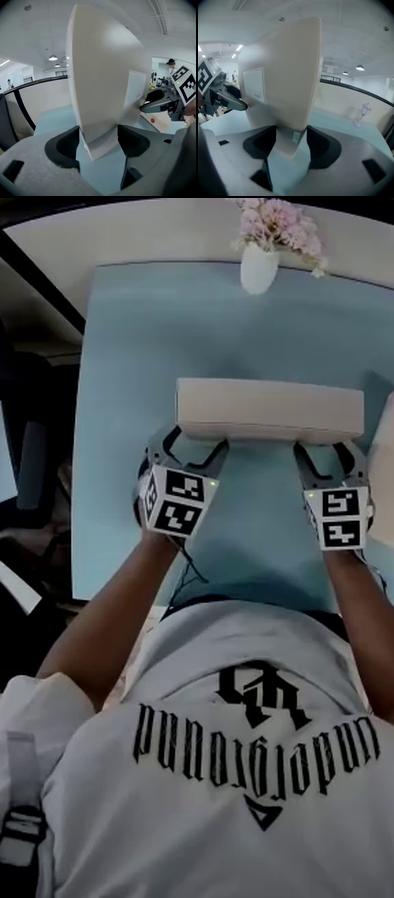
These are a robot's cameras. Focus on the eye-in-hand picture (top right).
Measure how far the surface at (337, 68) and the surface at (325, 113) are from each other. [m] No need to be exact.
6.7
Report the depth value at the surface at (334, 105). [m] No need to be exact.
0.5
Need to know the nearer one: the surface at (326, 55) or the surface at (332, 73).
surface at (326, 55)
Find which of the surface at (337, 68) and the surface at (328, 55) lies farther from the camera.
surface at (337, 68)
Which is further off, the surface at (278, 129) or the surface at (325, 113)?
surface at (325, 113)
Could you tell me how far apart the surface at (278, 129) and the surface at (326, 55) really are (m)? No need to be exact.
6.0
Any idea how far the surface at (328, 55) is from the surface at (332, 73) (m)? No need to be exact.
2.1
